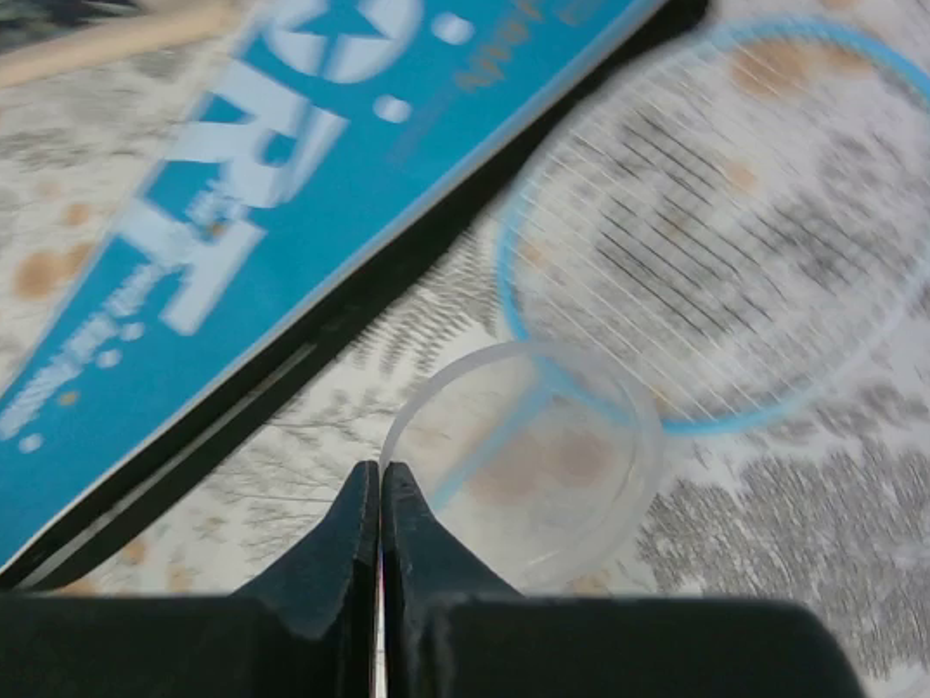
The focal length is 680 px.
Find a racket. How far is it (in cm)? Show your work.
Pixel: (723, 224)
Edges: (578, 114), (899, 316)
Size in pixels = sqrt((899 - 578)^2 + (316 - 114)^2) = 379 px
Actual size ≈ 19.7 cm
Distance = focal length * actual size / size in pixels = 680 * 19.7 / 379 = 35.3 cm
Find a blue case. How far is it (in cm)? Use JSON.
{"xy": [376, 82], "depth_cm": 43.0}
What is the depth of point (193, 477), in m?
0.42
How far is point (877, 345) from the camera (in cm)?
33.0
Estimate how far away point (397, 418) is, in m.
0.37
